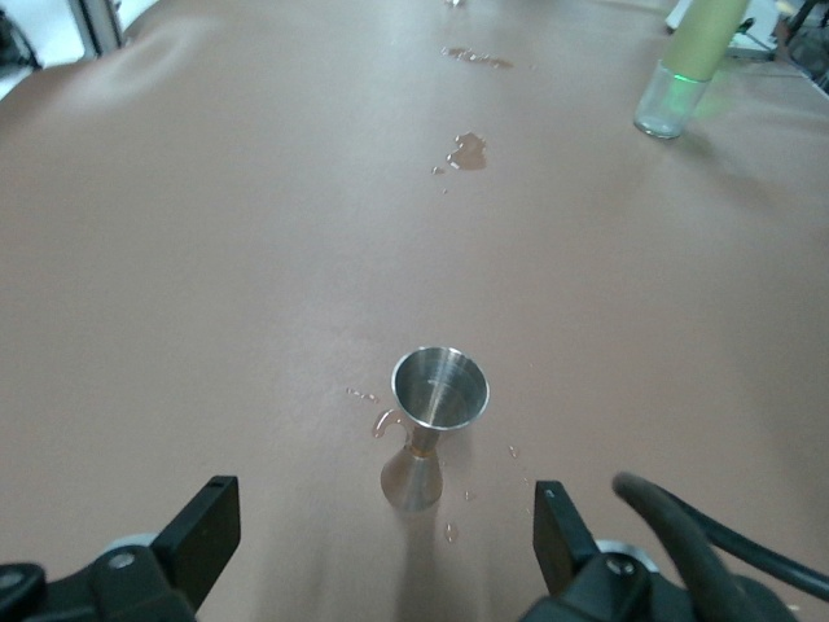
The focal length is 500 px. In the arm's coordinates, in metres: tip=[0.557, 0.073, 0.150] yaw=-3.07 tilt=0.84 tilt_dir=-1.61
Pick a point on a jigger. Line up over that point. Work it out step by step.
Jigger: pixel (438, 385)
Where the gripper would land: (371, 616)
Error right in the image: about 0.029 m
Error up in the image: about 0.090 m
Image right, in the arm's axes = (cos(yaw), sin(yaw)) = (cos(-3.07), sin(-3.07)) = (-0.997, -0.072)
Image up, in the arm's axes = (-sin(yaw), cos(yaw)) = (0.072, -0.997)
Move = error right * image right + error up * image up = 0.029 * (-0.997, -0.072) + 0.090 * (0.072, -0.997) = (-0.022, -0.092) m
Goal = tip + move = (0.557, 0.073) + (-0.022, -0.092) = (0.535, -0.019) m
Length of the move = sqrt((-0.022)^2 + (-0.092)^2) = 0.095 m
Already lined up (within 0.02 m)? 0.095 >= 0.02, so no
